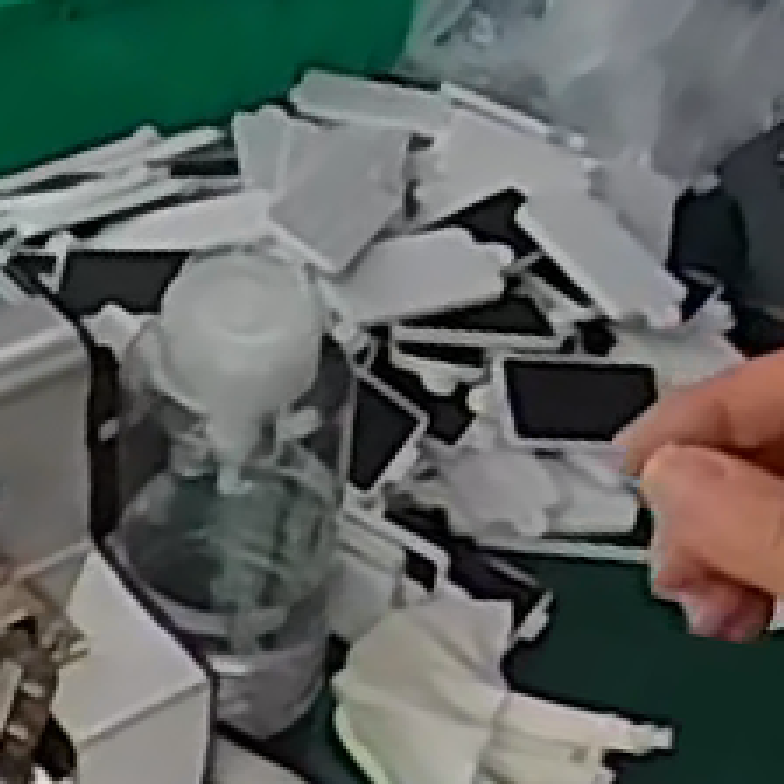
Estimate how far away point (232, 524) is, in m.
0.543
